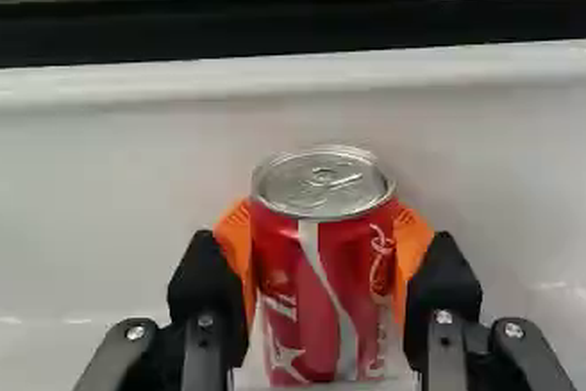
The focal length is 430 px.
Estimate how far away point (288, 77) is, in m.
0.168
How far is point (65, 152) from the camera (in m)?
0.181
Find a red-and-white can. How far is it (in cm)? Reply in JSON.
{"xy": [322, 207], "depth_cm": 14.8}
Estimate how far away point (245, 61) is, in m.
0.171
